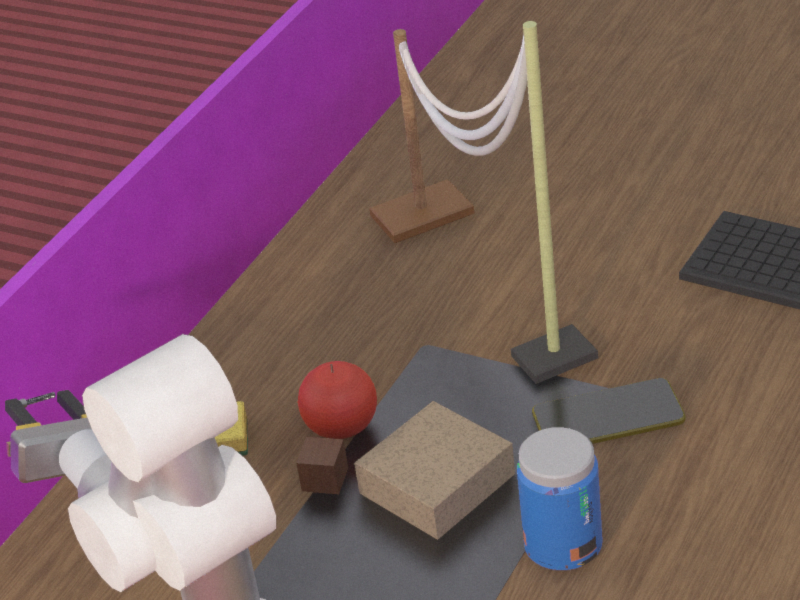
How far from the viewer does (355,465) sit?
1835 mm

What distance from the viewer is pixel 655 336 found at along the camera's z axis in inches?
79.06

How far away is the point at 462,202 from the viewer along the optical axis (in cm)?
222.5

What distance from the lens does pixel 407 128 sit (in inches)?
84.79

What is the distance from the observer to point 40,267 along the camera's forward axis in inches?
81.32

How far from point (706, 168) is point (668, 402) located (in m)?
0.451

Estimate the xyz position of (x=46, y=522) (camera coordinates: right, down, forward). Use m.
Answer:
(-0.366, 0.230, 1.879)

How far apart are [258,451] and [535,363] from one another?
31.4 centimetres

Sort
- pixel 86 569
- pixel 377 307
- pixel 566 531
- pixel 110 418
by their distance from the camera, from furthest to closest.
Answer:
pixel 377 307
pixel 86 569
pixel 566 531
pixel 110 418

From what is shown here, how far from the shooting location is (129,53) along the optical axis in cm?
423.7

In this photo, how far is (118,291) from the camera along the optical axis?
7.273 feet

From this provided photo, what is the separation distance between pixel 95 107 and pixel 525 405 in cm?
233.4

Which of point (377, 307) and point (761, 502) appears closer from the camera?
point (761, 502)

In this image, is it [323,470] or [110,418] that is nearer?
[110,418]

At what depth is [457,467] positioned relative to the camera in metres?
1.811

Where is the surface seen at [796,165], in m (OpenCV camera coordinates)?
(0.488, -0.166, 2.237)

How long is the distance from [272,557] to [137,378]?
1.227ft

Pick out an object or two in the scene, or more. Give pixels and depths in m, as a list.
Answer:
- jar [559,498]: 1.680 m
- block [322,465]: 1.842 m
